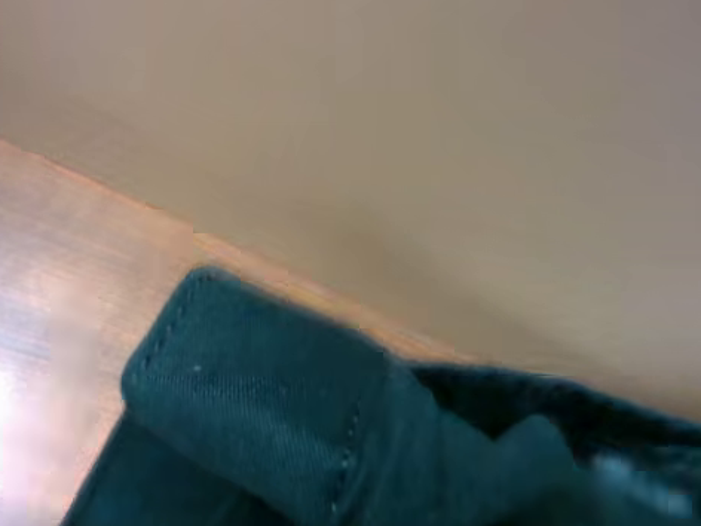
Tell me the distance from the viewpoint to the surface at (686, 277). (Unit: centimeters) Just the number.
55.6

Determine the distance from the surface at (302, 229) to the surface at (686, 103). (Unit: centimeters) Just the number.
41.7

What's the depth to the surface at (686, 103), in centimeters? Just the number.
40.1

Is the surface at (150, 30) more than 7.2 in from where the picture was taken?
Yep.

